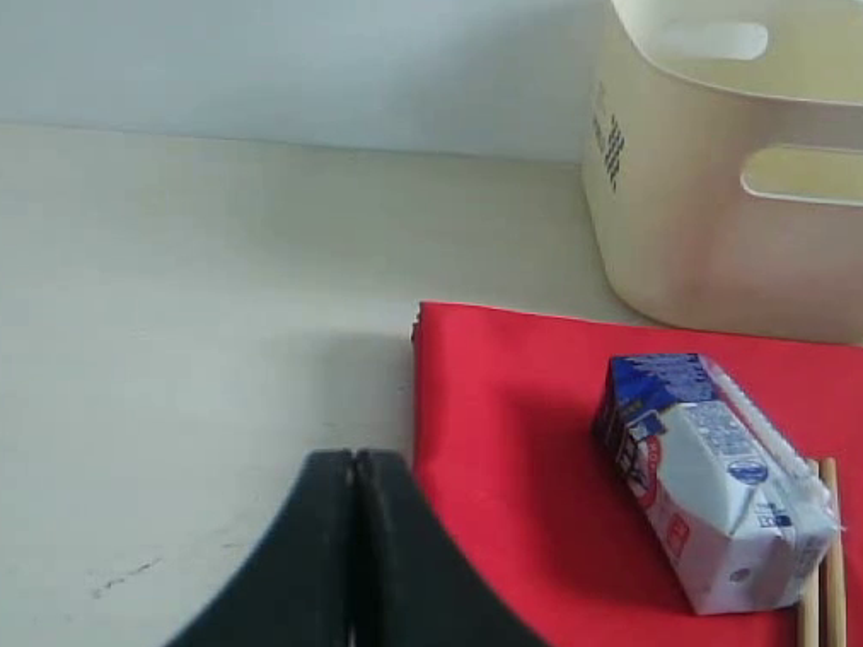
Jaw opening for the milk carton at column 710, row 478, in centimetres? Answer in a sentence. The width across the milk carton at column 710, row 478 works out to 6.1 centimetres.
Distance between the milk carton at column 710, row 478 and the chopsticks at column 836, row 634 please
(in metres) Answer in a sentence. The segment joining the milk carton at column 710, row 478 and the chopsticks at column 836, row 634 has a length of 0.069 metres.
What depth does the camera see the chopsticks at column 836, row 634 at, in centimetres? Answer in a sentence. From where the picture was taken, the chopsticks at column 836, row 634 is about 30.7 centimetres away.
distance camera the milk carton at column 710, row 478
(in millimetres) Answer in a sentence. The milk carton at column 710, row 478 lies at roughly 314 millimetres from the camera.
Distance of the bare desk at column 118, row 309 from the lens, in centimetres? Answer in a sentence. From the lens, the bare desk at column 118, row 309 is about 48.2 centimetres away.
